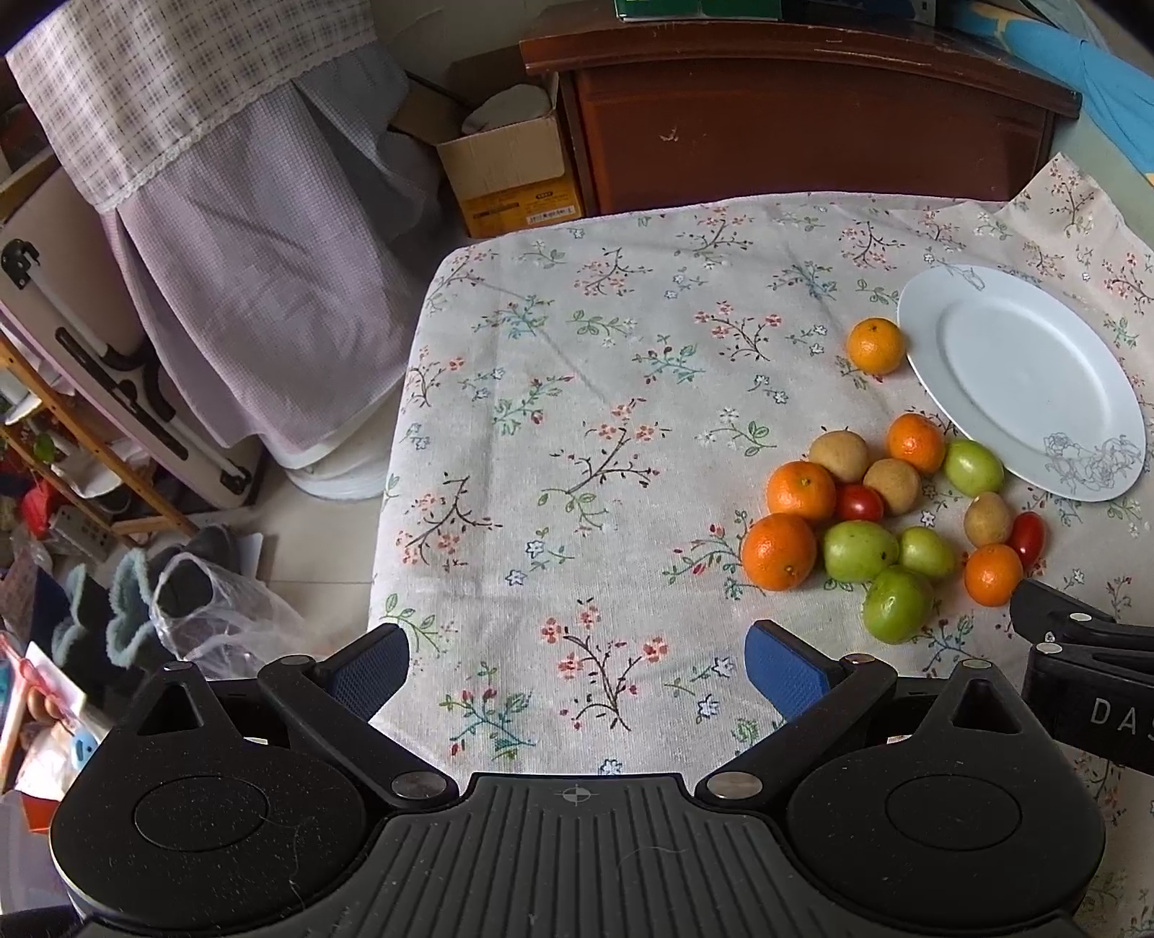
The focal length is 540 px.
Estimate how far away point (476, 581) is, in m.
0.25
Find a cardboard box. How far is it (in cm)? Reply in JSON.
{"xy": [511, 177], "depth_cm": 48.1}
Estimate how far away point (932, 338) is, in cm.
27.3
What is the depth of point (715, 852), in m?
0.05
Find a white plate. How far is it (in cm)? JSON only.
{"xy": [1003, 356], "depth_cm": 26.3}
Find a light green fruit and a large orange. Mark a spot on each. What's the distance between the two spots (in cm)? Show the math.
Light green fruit: pixel (855, 548), depth: about 20.3 cm
Large orange: pixel (779, 548), depth: about 20.8 cm
Offset across the image: about 3.4 cm
Depth offset = 20.8 - 20.3 = 0.5 cm
Total distance = sqrt(offset across the image^2 + depth offset^2) = sqrt(3.4^2 + 0.5^2) = 3.4 cm
